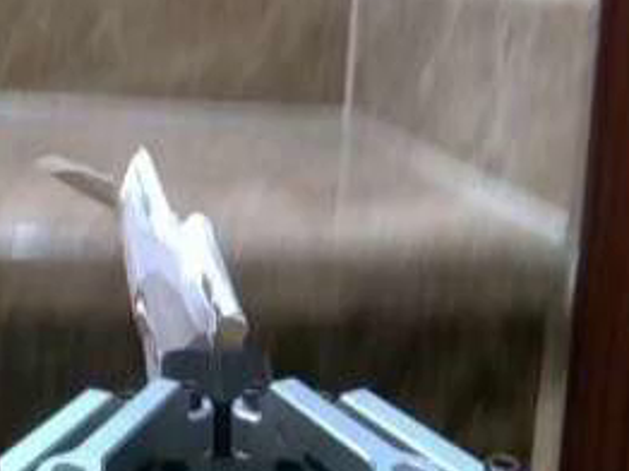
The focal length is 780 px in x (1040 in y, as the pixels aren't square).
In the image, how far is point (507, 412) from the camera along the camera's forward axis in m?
0.575

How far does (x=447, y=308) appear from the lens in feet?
1.772

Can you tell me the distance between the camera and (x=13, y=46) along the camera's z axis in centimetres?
73.9

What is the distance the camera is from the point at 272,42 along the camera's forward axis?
2.773 feet

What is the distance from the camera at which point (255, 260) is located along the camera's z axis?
0.474m

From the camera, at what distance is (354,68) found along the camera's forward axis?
0.881 m

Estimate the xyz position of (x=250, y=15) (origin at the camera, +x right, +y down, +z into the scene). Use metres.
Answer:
(-0.069, -0.176, 0.831)

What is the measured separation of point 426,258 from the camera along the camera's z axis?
20.83 inches

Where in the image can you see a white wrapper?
(171,258)

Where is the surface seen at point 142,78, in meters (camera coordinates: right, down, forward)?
(-0.178, -0.121, 0.792)

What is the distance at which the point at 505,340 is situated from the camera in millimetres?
565

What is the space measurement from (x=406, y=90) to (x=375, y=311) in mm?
295
